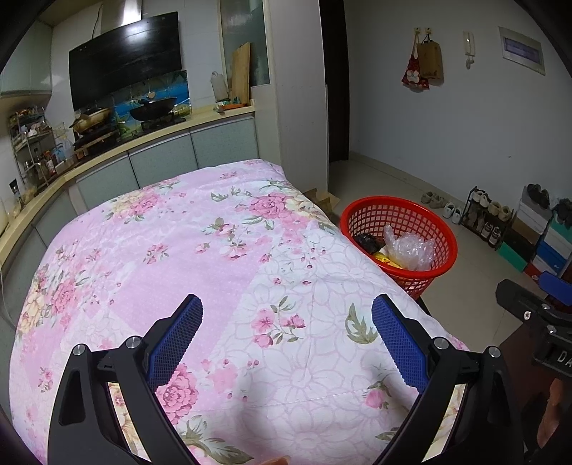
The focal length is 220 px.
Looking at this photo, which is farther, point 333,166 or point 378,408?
point 333,166

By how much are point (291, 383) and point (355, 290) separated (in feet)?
0.37

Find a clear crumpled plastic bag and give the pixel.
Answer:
[409, 249]

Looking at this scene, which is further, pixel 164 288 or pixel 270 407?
pixel 164 288

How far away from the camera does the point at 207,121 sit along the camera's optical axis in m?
1.02

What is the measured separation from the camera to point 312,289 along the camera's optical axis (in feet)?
0.72

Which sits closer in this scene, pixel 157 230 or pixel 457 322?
pixel 157 230

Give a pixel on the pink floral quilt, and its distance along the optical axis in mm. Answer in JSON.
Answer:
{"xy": [200, 272], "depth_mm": 259}

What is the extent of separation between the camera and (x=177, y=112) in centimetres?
128.6

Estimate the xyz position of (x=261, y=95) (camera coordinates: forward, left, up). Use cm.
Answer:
(98.3, 12.7, 74.9)

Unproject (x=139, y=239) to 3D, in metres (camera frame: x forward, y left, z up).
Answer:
(0.325, 0.253, -0.002)

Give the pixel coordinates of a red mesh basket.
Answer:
(402, 229)

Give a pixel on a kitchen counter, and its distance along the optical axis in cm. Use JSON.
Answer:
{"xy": [150, 140], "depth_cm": 91.4}

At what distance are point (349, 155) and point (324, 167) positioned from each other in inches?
55.52

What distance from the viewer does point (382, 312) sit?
9.9 cm

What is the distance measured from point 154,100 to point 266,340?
1456mm

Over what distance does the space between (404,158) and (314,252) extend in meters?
2.10

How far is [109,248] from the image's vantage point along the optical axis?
12.23 inches

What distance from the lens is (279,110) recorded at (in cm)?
93.5

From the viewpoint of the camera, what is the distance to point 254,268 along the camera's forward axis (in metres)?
0.26

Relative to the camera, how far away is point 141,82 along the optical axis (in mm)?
1025
